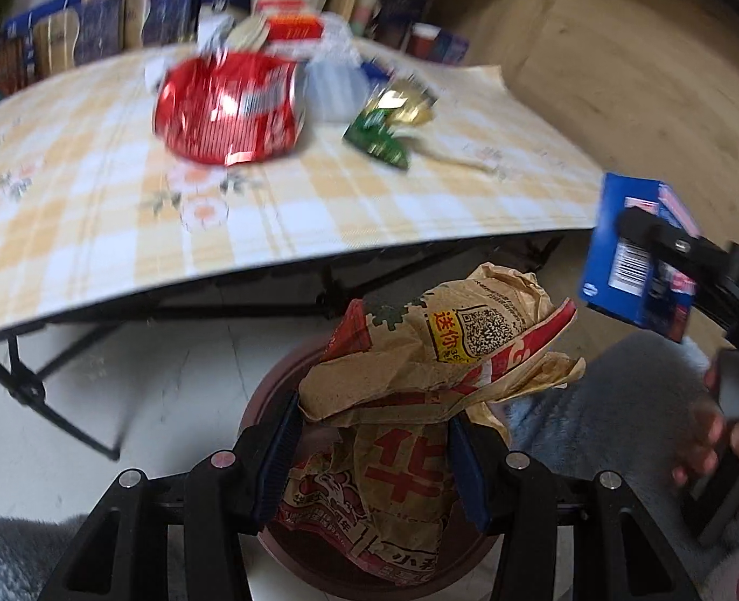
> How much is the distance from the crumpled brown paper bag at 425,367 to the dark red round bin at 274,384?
20.8 centimetres
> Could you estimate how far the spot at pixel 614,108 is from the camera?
51.7 centimetres
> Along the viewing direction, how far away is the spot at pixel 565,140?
56.4 centimetres
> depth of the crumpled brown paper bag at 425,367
9.7 centimetres
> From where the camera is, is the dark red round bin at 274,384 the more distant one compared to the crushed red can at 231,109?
yes
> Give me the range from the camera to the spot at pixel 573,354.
77.3 centimetres
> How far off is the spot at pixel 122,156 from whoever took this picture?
16.9 centimetres
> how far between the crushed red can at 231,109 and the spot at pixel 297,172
6.2 centimetres
